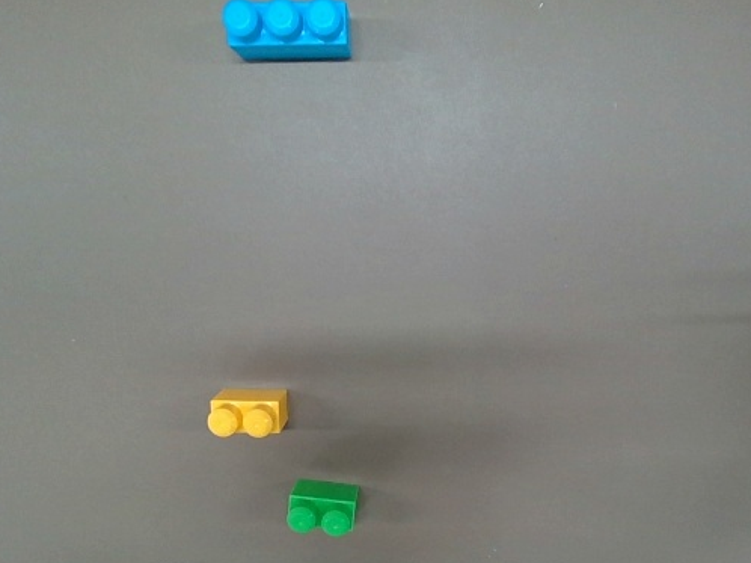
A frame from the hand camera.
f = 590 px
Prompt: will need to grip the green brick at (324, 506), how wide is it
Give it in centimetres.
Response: around 6.3cm

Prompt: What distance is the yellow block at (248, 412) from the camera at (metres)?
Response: around 0.530m

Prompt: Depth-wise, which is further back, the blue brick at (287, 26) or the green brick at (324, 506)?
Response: the green brick

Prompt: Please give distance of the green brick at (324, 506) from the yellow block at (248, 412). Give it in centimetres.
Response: around 11.2cm

